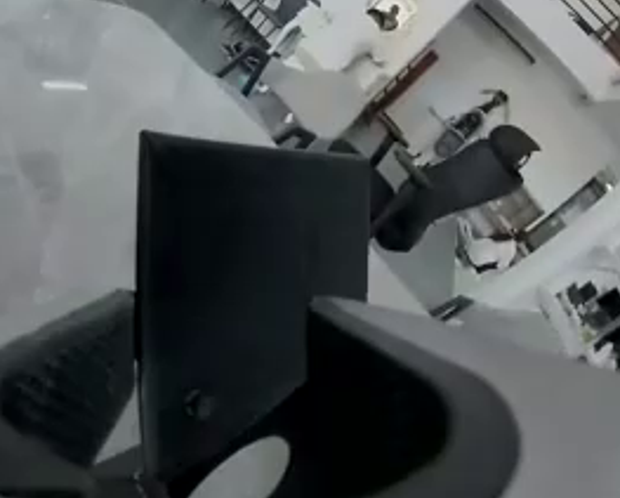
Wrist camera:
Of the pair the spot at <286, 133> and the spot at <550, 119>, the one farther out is the spot at <550, 119>.
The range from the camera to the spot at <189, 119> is 0.43 meters.
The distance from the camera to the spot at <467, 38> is 4.42 meters.
